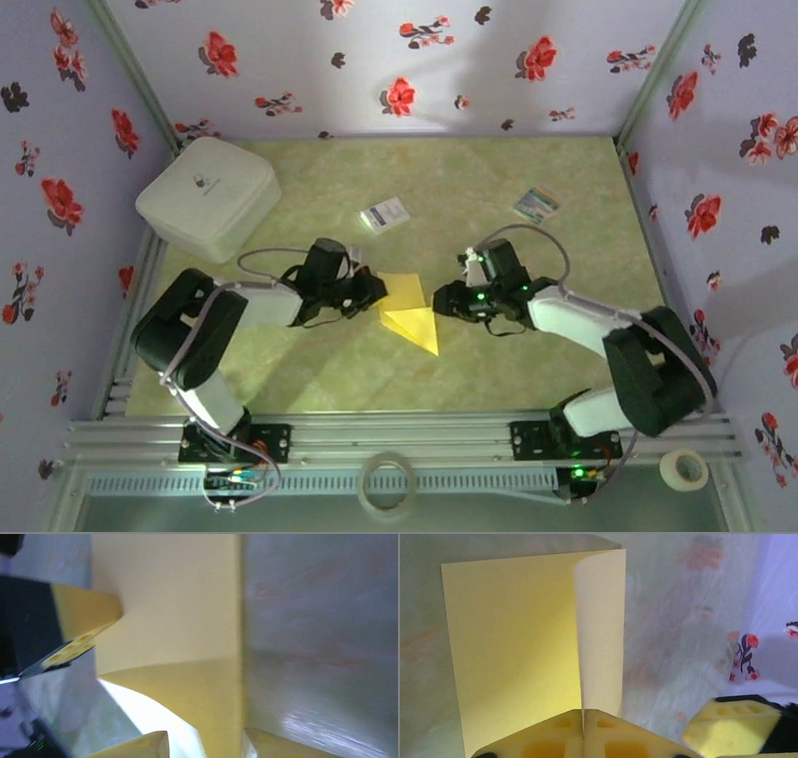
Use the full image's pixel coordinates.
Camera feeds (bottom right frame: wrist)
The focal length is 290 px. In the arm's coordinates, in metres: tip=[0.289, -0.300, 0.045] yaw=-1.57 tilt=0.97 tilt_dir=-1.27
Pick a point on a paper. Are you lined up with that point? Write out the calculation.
Paper: pixel (515, 647)
Spot straight below the gripper: (521, 680)
Offset right in the picture ≈ -0.002 m
Offset up in the picture ≈ 0.015 m
Picture right, in the arm's axes = (cos(yaw), sin(yaw)) = (cos(-1.57), sin(-1.57)) = (0.001, -1.000)
Picture up, in the arm's axes = (-sin(yaw), cos(yaw)) = (1.000, 0.001)
Move = offset right × picture right + offset up × picture up = -0.002 × (0.001, -1.000) + 0.015 × (1.000, 0.001) = (0.015, 0.002) m
New position = tip + move = (0.289, -0.300) + (0.015, 0.002) = (0.304, -0.298) m
Length of the move = √(0.015² + 0.002²) = 0.015 m
Lined up (within 0.02 m)? 0.015 < 0.02, so yes
